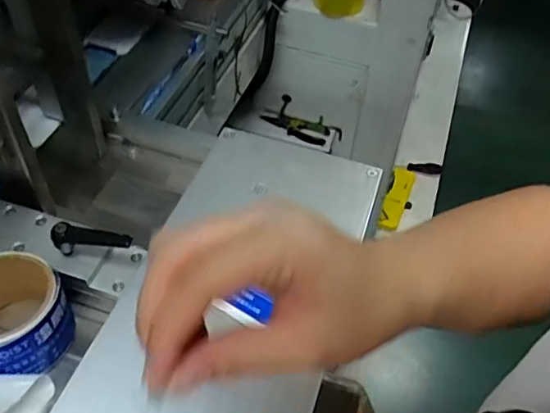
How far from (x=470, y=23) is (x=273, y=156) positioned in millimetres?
1972

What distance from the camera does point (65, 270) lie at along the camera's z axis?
1.636 ft

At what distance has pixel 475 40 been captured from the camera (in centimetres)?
227.9

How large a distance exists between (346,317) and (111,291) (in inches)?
12.54

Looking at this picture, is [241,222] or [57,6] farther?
[57,6]

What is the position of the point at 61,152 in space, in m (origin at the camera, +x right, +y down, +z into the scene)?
(-0.251, -0.065, 0.673)

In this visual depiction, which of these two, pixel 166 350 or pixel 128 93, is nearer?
pixel 166 350

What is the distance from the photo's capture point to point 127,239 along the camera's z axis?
1.558 feet

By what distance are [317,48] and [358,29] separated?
92mm

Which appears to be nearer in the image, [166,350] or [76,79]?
[166,350]

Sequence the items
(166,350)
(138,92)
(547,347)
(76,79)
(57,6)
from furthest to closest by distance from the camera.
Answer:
(138,92), (76,79), (57,6), (547,347), (166,350)

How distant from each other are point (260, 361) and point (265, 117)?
3.413 feet

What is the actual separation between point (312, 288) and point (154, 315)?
0.200 feet

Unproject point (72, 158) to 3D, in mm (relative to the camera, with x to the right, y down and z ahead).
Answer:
(-234, -56, 664)

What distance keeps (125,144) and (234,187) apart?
17.9 cm

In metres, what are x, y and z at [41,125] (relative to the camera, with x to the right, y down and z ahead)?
(-0.280, -0.097, 0.688)

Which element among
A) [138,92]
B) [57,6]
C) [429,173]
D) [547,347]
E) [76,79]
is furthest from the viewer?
[429,173]

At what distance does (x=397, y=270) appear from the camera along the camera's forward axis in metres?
0.26

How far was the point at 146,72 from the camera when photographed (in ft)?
2.91

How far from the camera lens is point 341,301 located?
230 millimetres

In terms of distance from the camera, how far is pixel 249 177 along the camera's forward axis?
57.3 cm

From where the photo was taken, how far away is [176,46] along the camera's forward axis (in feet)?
2.75

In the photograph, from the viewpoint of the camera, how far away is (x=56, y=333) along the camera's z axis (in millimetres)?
480
